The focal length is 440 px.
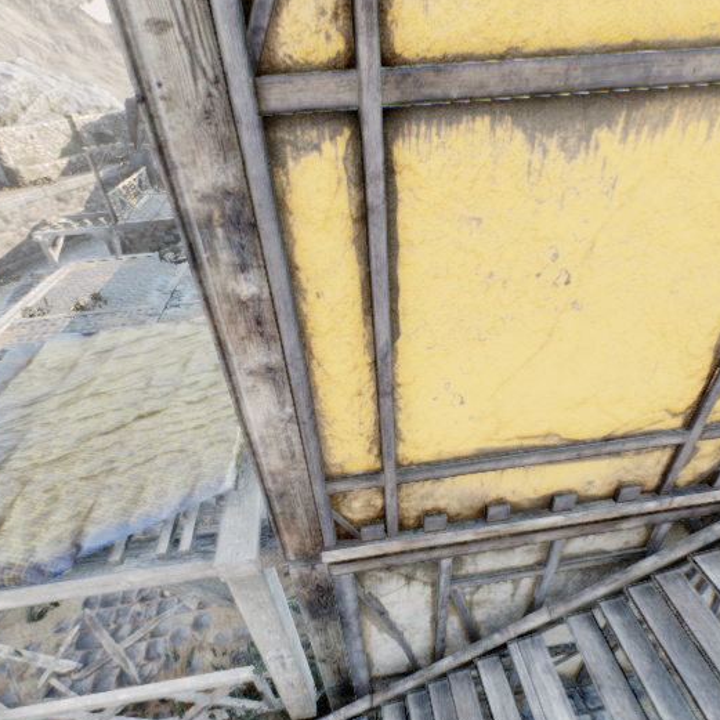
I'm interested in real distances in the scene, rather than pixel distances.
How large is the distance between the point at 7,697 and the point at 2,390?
351 centimetres

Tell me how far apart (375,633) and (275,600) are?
82cm

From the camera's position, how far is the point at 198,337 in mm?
4883

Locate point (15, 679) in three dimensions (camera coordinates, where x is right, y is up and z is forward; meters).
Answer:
(-3.90, -3.64, 5.00)

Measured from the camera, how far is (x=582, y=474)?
2585 mm

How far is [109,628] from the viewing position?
540 centimetres

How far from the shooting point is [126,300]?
13692 mm

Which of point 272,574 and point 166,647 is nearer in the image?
point 272,574

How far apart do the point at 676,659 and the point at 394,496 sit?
211 centimetres

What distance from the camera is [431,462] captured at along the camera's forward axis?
2380 millimetres

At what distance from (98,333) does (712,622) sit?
6.07 meters

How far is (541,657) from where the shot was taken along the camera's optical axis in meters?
3.12

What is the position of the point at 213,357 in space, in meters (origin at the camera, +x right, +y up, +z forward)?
(-1.46, 0.01, 4.53)

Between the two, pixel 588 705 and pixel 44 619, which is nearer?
pixel 588 705

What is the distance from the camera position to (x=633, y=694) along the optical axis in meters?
2.66

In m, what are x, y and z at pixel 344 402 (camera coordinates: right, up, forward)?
(-0.07, -0.21, 2.09)

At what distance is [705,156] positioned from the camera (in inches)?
64.8

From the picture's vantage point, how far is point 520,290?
6.13 ft

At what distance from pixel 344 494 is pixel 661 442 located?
1850 millimetres

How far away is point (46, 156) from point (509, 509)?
126ft

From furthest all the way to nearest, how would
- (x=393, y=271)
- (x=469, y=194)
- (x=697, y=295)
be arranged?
(x=697, y=295), (x=393, y=271), (x=469, y=194)

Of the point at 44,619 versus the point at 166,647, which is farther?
the point at 44,619

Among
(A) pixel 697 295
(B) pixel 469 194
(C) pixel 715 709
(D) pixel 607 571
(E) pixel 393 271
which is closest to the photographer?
(B) pixel 469 194
